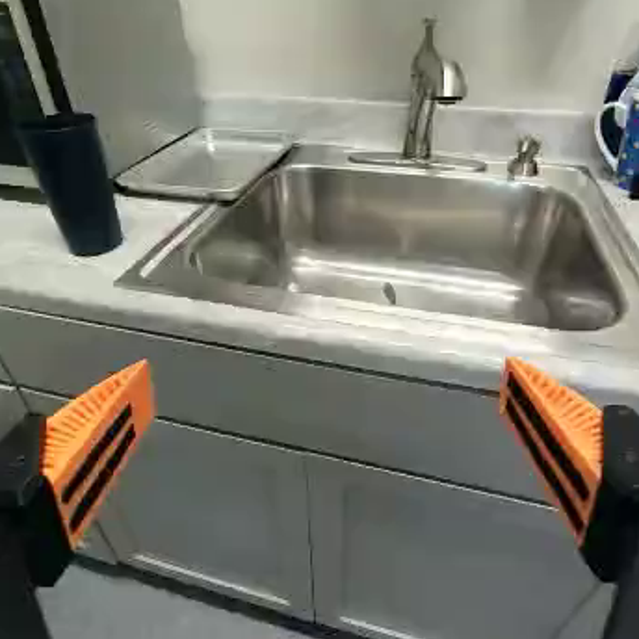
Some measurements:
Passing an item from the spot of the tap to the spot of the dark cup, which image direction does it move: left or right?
left
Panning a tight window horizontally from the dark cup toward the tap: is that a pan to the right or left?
right
